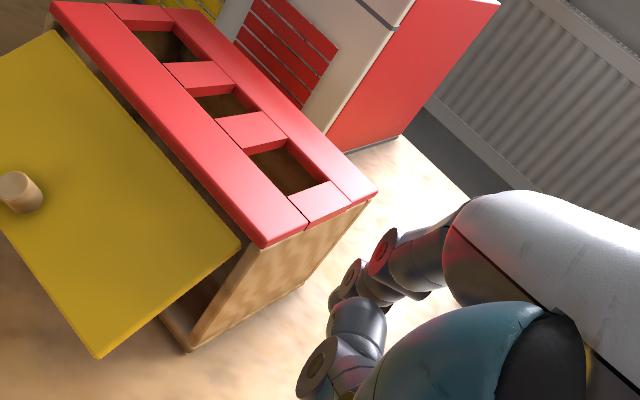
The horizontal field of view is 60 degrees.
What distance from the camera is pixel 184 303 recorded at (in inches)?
13.66

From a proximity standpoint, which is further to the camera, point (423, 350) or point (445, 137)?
point (445, 137)

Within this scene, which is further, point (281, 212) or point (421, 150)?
point (421, 150)

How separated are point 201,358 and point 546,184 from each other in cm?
128.0

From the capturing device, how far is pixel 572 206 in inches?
4.94

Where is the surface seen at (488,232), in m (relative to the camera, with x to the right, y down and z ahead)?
(0.040, 0.008, 0.130)

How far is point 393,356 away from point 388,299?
0.343 feet

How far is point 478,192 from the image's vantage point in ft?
5.352

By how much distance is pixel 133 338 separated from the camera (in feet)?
1.053

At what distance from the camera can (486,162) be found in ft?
4.898

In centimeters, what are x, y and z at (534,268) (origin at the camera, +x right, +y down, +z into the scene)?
(4.1, 1.3, 10.5)

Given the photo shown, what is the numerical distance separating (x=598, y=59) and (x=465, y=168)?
0.474 metres

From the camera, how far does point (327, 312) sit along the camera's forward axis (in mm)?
419

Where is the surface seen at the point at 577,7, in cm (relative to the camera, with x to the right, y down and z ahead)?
(64.3, -48.1, 137.7)

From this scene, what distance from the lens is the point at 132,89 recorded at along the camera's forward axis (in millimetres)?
304

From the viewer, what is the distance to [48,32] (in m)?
0.326

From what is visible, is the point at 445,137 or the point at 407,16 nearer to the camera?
the point at 407,16

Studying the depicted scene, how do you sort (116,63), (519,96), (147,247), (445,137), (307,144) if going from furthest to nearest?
(445,137), (519,96), (307,144), (116,63), (147,247)

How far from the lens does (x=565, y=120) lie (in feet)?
4.459

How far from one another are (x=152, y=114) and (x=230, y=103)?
0.121m

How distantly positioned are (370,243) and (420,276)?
32.9 centimetres

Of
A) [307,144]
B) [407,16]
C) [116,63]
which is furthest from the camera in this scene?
[407,16]

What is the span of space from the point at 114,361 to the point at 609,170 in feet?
4.323
